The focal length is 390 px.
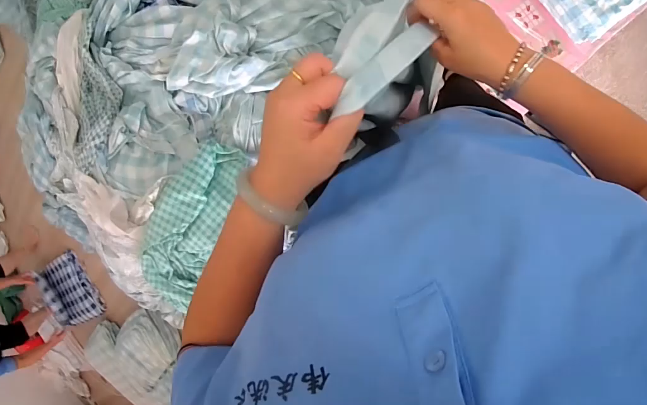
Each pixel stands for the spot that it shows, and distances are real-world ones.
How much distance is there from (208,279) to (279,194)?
115 millimetres

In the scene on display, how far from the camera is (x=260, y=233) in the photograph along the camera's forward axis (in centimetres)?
31.4

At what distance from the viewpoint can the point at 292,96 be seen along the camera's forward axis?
264mm

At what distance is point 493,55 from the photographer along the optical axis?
30.9 centimetres

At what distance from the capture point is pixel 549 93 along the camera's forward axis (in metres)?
0.295

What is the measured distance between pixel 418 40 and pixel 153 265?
3.509ft

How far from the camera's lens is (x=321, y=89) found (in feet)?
0.882

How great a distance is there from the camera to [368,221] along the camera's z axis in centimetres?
26.4

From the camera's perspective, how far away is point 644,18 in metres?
1.124

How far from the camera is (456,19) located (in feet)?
1.013

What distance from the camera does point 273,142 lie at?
283mm

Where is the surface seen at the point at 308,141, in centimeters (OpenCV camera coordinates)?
(-1.1, -4.2, 27.3)

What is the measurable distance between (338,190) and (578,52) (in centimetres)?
118.2

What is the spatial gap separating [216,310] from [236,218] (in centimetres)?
8.8

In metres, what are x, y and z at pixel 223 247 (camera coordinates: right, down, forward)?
(-0.089, 0.041, 0.334)

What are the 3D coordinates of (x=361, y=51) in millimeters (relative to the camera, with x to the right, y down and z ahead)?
(29, -123, 301)

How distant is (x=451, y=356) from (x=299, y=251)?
14.5 centimetres
